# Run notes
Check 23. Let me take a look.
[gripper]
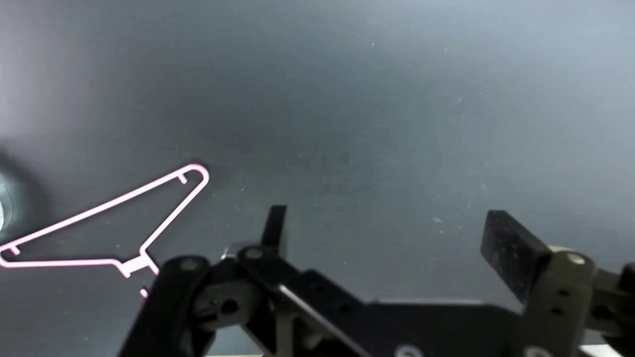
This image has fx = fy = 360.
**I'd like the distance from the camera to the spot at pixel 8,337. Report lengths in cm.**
65.2 centimetres

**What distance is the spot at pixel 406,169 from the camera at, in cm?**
55.2 centimetres

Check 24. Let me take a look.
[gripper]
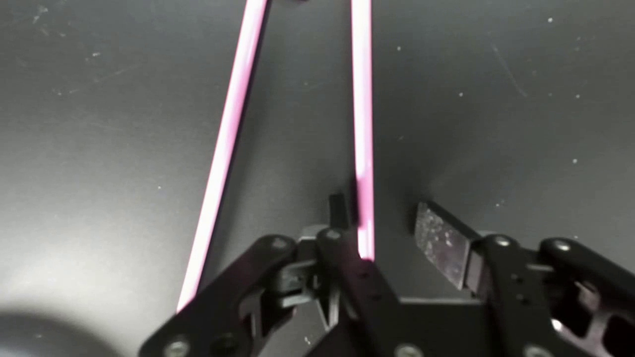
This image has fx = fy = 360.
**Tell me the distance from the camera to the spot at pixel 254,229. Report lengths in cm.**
17.8 centimetres

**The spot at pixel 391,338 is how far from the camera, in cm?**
7.3 centimetres

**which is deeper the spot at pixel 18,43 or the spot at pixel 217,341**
the spot at pixel 18,43

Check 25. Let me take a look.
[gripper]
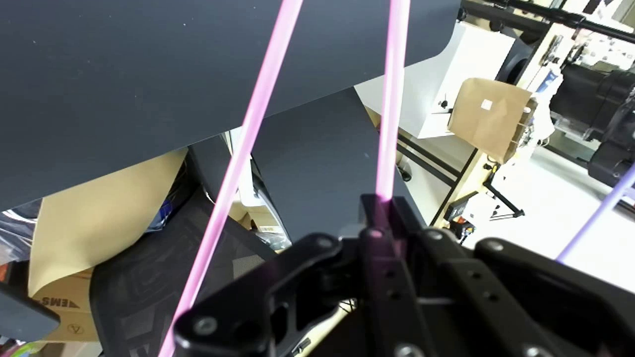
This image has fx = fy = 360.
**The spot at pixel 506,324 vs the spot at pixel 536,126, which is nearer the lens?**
the spot at pixel 506,324

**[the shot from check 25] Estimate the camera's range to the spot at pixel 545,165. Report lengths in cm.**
232.2 centimetres

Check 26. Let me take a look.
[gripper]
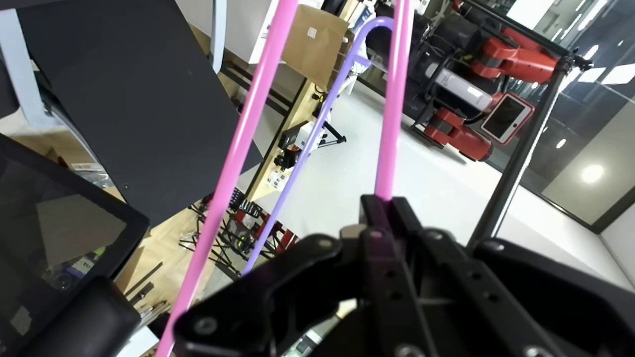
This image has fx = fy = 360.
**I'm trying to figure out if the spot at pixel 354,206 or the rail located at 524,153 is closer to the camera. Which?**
the rail located at 524,153

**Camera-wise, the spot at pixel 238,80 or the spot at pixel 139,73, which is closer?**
the spot at pixel 139,73

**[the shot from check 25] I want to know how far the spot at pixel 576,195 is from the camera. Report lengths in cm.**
215.7 centimetres

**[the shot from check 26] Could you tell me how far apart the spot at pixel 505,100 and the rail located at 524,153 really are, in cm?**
190.7 centimetres

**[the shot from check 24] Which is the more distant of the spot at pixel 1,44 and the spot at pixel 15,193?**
the spot at pixel 15,193

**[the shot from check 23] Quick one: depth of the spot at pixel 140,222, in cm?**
57.2 centimetres

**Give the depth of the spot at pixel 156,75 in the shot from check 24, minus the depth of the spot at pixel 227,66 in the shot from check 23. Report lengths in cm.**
-32.4 centimetres

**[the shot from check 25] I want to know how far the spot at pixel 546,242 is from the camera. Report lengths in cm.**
206.8 centimetres

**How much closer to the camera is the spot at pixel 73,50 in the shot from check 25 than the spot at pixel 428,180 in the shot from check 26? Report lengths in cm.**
178.1 centimetres

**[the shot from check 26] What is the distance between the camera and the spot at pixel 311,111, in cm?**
202.5 centimetres

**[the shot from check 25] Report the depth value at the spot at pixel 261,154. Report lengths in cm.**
97.7 centimetres

